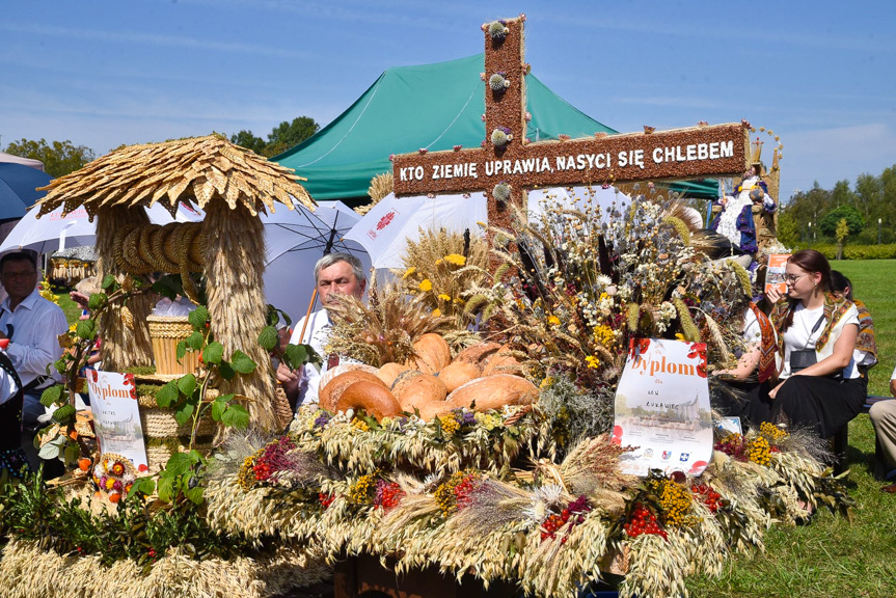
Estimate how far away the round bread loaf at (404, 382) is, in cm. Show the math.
Endpoints: (418, 370), (394, 395)
Actual size ≈ 11.3 cm
Apparent size = sqrt((418 - 394)^2 + (395 - 370)^2) = 35 px
Focal length ≈ 780 px
Depth = focal length * actual size / apparent size = 780 * 11.3 / 35 = 251.8 cm
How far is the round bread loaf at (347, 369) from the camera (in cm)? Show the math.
Endpoints: (318, 384), (378, 370)
Actual size ≈ 21.6 cm
Apparent size = sqrt((378 - 318)^2 + (384 - 370)^2) = 62 px
Depth = focal length * actual size / apparent size = 780 * 21.6 / 62 = 271.7 cm
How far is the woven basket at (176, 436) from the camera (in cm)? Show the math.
Endpoints: (141, 427), (216, 427)
Actual size ≈ 25.9 cm
Apparent size = 216 - 141 = 75 px
Depth = focal length * actual size / apparent size = 780 * 25.9 / 75 = 269.4 cm
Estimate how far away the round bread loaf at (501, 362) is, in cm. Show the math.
Endpoints: (483, 366), (521, 366)
Actual size ≈ 12.3 cm
Apparent size = 521 - 483 = 38 px
Depth = focal length * actual size / apparent size = 780 * 12.3 / 38 = 252.5 cm
